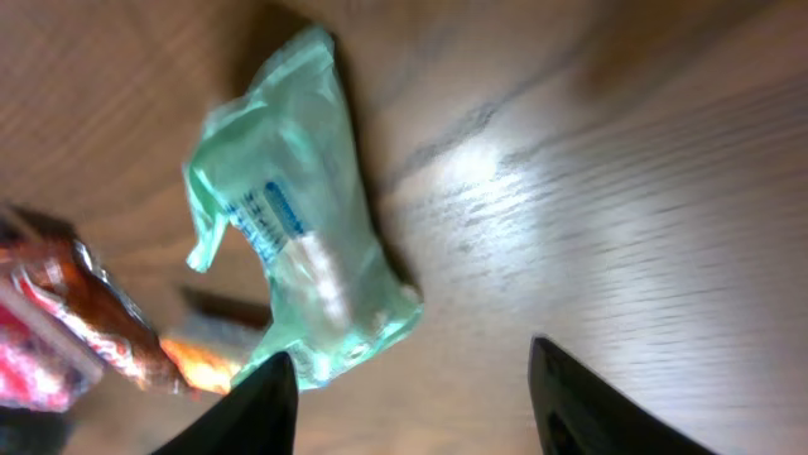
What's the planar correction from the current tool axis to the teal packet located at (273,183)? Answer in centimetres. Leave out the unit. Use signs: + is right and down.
(-3.9, -3.0)
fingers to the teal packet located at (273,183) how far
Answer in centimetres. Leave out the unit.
6.9
